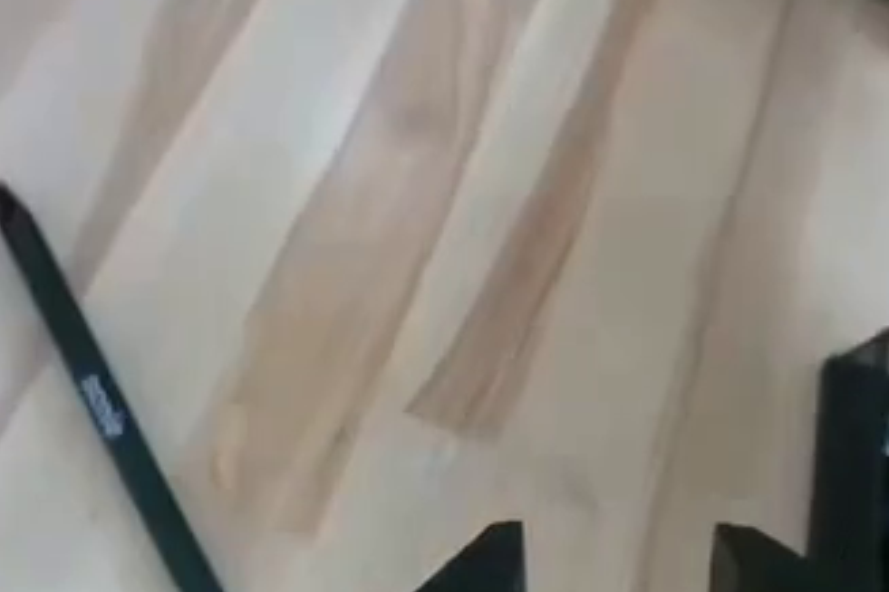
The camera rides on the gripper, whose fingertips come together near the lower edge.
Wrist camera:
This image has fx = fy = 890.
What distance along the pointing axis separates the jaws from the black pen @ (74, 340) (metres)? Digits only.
0.139
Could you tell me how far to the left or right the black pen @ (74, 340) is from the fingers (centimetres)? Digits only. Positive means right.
-14.3
